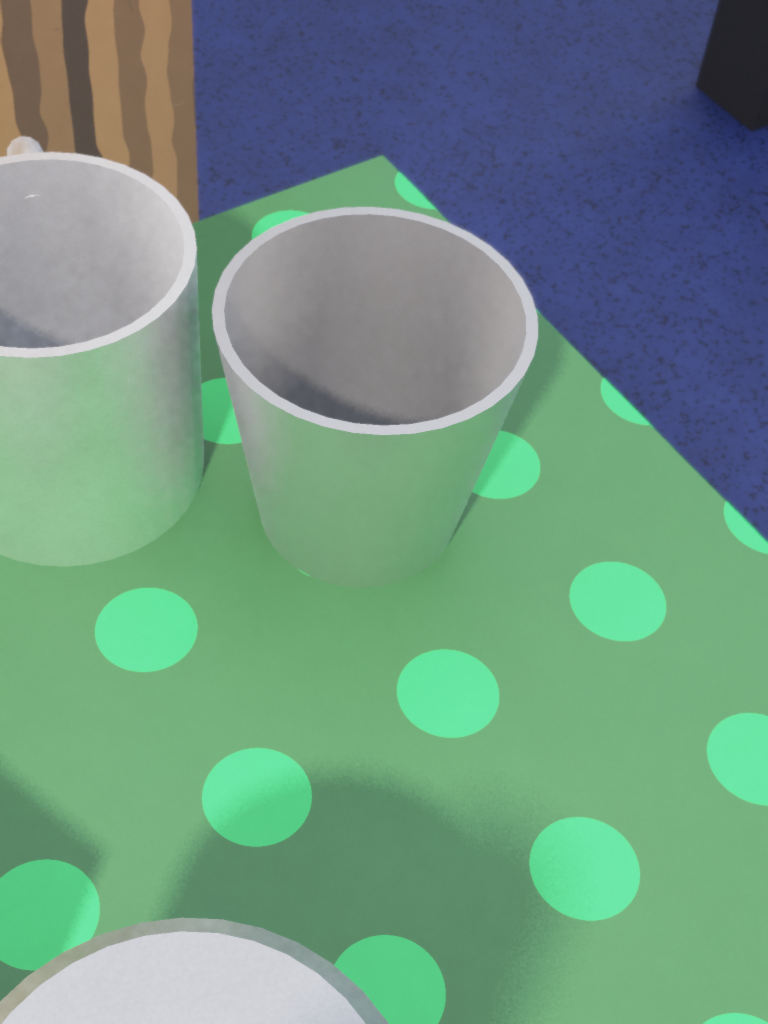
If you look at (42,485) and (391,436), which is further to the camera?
(42,485)

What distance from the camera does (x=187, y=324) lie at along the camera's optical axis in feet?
1.23

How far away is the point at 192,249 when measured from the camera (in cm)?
37.2

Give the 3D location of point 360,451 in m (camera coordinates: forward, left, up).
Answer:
(0.350, 0.006, 0.014)

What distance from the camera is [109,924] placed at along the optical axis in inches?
13.58

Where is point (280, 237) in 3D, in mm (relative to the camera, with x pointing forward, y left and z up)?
(386, 27, 72)

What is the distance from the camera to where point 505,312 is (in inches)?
15.14

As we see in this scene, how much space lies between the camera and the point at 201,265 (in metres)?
0.49

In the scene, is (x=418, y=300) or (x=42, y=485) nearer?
(x=42, y=485)

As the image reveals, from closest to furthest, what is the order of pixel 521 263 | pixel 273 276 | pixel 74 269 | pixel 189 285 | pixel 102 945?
pixel 102 945, pixel 189 285, pixel 273 276, pixel 74 269, pixel 521 263

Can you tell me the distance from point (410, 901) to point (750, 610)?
133 mm

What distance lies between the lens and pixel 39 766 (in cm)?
36.9

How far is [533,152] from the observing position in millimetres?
1962

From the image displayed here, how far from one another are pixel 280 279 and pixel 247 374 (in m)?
0.05

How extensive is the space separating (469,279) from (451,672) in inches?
4.15

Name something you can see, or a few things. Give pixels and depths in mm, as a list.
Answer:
- cup (371, 359): 424 mm

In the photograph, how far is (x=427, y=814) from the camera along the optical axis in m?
0.37

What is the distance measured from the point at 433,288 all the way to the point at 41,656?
0.475 ft
